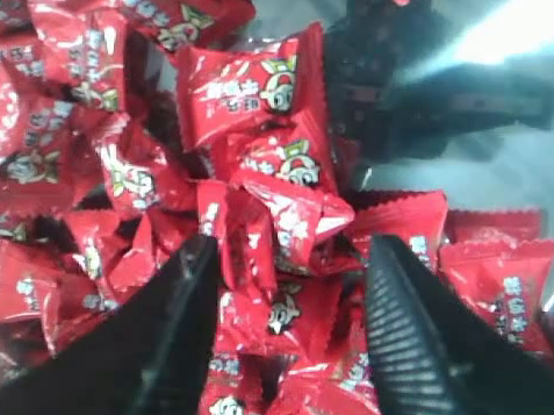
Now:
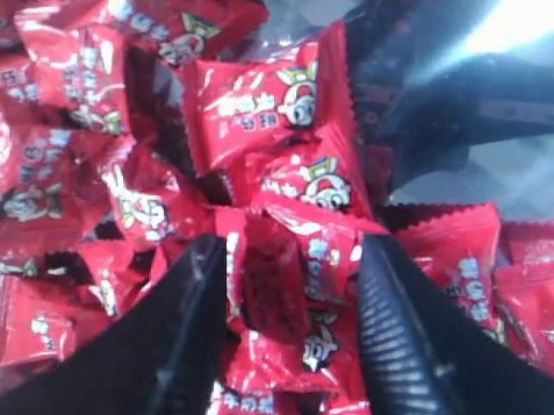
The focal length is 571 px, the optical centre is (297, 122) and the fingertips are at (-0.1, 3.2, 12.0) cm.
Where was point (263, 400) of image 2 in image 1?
[229, 362]
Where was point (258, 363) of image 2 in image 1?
[227, 327]
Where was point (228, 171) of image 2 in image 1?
[211, 149]
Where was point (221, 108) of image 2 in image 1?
[209, 91]
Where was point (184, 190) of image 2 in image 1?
[170, 164]
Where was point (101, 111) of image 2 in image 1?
[100, 88]
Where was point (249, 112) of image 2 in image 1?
[234, 95]
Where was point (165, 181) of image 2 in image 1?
[154, 155]
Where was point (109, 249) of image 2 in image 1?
[96, 218]
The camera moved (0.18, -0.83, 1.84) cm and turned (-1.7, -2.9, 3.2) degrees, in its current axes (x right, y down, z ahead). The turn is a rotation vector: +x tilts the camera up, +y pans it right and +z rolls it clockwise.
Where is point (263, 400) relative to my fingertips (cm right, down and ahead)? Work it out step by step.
Match in image 1: (229, 362)
Lens distortion: small
Corrected for the turn = (229, 362) rotated by (1.7, 2.9, -3.2) degrees = (272, 344)
Shift in y = 344 − 400 = -56 px
Pixels from centre = 344 − 122 = 222 px
Depth = (focal length × move down − pixels from centre × move ahead) ÷ shift = (571 × (-0.83) − 222 × 1.84) ÷ (-56) = (-473.93 − 408.48) ÷ (-56) = -882.41 ÷ (-56) = 15.8 cm
Right of the camera = (x − centre x) × depth ÷ focal length = (263 − 297) × 15.8 ÷ 571 = -0.9 cm
Down from the camera = (y − centre y) × depth ÷ focal length = (400 − 122) × 15.8 ÷ 571 = 7.7 cm
From the fingertips = (right, down, depth) − fingertips = (-0.9, 7.7, 15.8) − (-0.1, 3.2, 12.0) = (-0.8, 4.5, 3.8) cm
Between the fingers? no
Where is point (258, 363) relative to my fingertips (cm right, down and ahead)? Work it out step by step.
Match in image 1: (227, 327)
Lens distortion: small
Corrected for the turn = (227, 327) rotated by (1.7, 2.9, -3.2) degrees = (268, 310)
Shift in y = 310 − 363 = -53 px
Pixels from centre = 310 − 122 = 188 px
Depth = (focal length × move down − pixels from centre × move ahead) ÷ shift = (571 × (-0.83) − 188 × 1.84) ÷ (-53) = (-473.93 − 345.92) ÷ (-53) = -819.85 ÷ (-53) = 15.5 cm
Right of the camera = (x − centre x) × depth ÷ focal length = (258 − 297) × 15.5 ÷ 571 = -1.1 cm
Down from the camera = (y − centre y) × depth ÷ focal length = (363 − 122) × 15.5 ÷ 571 = 6.5 cm
From the fingertips = (right, down, depth) − fingertips = (-1.1, 6.5, 15.5) − (-0.1, 3.2, 12.0) = (-1.0, 3.3, 3.5) cm
Between the fingers? no
